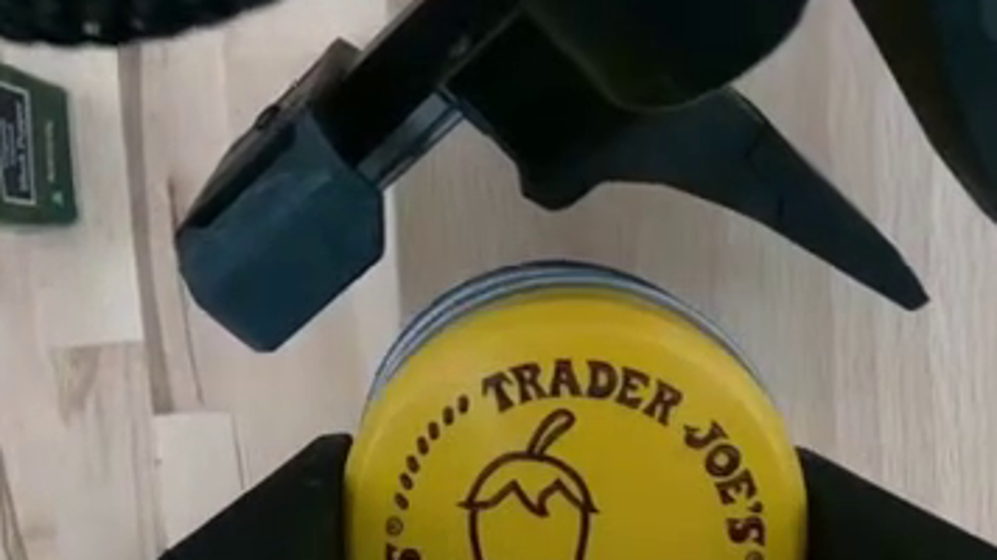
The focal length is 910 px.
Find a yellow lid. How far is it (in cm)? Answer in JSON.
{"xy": [578, 513], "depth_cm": 8.7}
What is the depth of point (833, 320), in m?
0.208
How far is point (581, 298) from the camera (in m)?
0.087
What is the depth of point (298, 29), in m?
0.359
